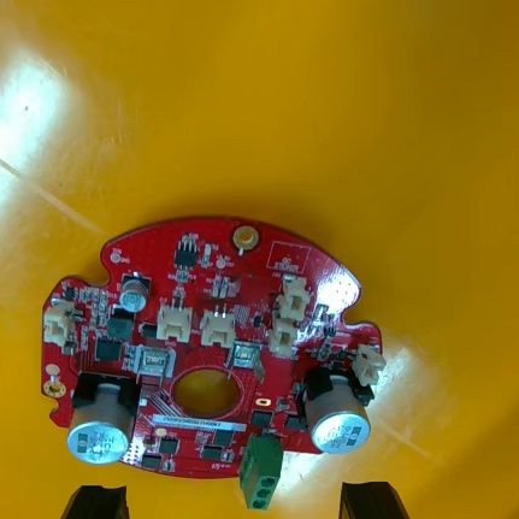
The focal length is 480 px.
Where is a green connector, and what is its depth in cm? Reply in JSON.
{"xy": [260, 470], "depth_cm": 13.5}
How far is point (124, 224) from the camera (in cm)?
12.4
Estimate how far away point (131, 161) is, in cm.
11.8
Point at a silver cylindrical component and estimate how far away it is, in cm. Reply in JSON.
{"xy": [104, 429], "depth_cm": 11.8}
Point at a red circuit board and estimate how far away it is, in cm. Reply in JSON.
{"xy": [218, 277], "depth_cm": 11.8}
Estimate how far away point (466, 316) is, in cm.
14.3
